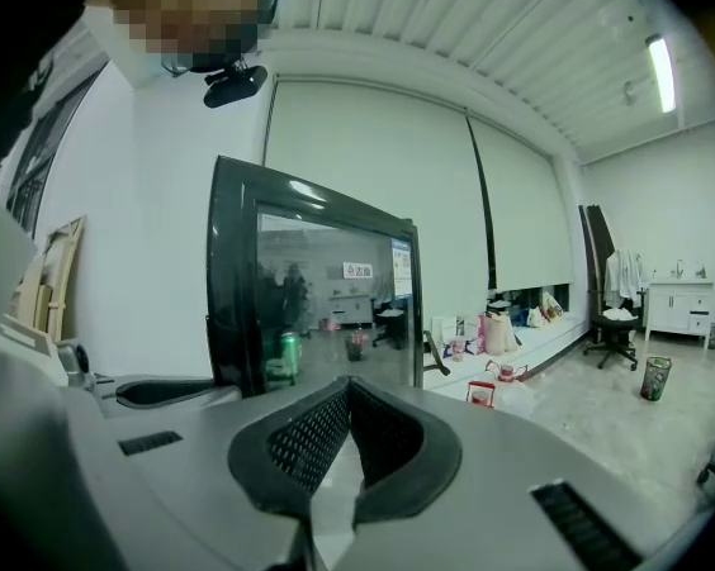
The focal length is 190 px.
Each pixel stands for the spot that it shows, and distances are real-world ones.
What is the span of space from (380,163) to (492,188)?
1131mm

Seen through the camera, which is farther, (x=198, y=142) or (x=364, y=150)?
(x=364, y=150)

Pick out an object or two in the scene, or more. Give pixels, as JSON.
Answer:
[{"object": "glass door", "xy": [326, 294]}]

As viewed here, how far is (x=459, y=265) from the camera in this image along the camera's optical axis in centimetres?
137.7

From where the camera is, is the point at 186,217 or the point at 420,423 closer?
the point at 420,423

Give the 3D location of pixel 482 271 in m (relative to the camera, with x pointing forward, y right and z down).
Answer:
(1.441, 1.044, -0.116)

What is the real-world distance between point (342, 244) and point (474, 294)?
1.515 m

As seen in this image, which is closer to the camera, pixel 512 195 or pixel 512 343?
pixel 512 343

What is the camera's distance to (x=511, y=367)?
0.723m

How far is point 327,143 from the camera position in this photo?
1130mm

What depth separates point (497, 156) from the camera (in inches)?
59.70

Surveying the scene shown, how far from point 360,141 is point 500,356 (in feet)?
6.066

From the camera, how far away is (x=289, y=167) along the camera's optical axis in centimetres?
107.1

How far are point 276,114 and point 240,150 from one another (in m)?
0.506

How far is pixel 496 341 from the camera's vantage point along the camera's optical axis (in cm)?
118.3

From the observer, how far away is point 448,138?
4.524 ft

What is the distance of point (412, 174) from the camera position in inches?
50.33

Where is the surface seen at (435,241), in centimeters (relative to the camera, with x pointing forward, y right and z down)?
(131.7, 56.6, -32.2)
